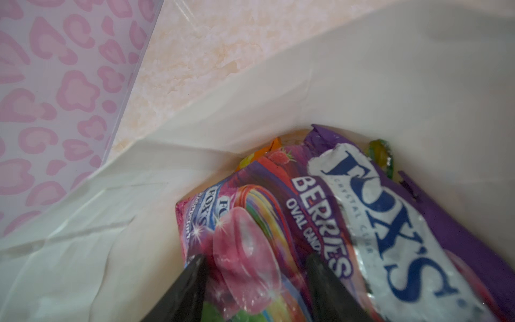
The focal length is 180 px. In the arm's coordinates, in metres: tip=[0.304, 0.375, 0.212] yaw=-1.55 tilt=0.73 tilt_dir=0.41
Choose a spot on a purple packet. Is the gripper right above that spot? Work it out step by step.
Purple packet: pixel (376, 222)
Spot straight below the gripper: (256, 264)
Gap right in the image ≈ 0.058 m
Gap up in the image ≈ 0.022 m
Image right, in the arm's axes = (cos(yaw), sin(yaw)) = (cos(-1.55), sin(-1.55)) = (0.021, -1.000)
Image up, in the arm's axes = (-sin(yaw), cos(yaw)) = (1.000, 0.021)
Move = gap right * image right + gap up * image up = 0.058 * (0.021, -1.000) + 0.022 * (1.000, 0.021) = (0.023, -0.058) m
New position = tip + move = (0.304, 0.375) + (0.023, -0.058) = (0.327, 0.317) m
Length of the move = sqrt(0.023^2 + (-0.058)^2) = 0.062 m
Lined up (within 0.02 m)? 0.062 >= 0.02, so no
